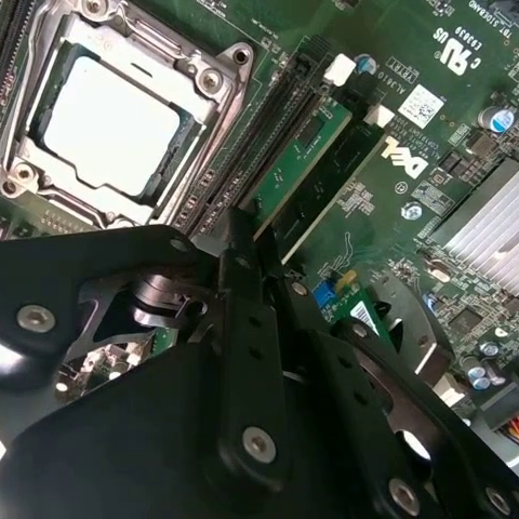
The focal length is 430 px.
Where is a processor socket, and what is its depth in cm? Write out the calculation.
Location: (125, 108)
Endpoints: (24, 85), (216, 149)
Size in pixels = sqrt((216 - 24)^2 + (149 - 85)^2) = 202 px
Physical size: about 7.6 cm
Depth = focal length * physical size / size in pixels = 430 * 7.6 / 202 = 16.2 cm
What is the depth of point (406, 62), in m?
0.153
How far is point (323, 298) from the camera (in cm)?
19.1
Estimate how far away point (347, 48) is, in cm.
15.1
